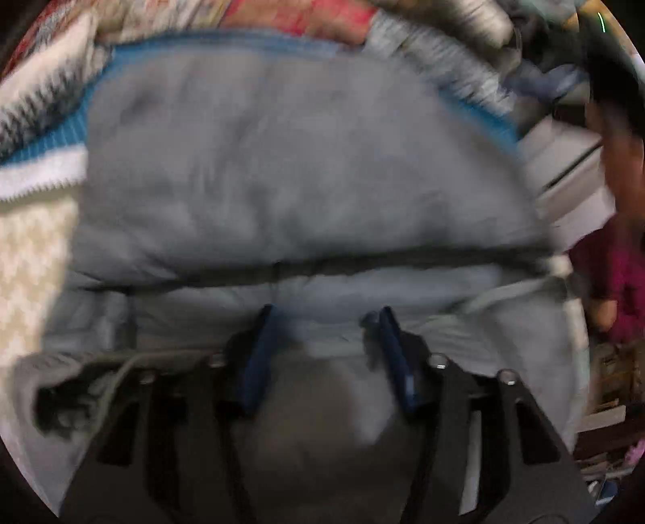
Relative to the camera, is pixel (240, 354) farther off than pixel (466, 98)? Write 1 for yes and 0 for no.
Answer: 0
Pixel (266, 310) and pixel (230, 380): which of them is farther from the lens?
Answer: pixel (266, 310)
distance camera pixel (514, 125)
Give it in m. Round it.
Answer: 0.55 m
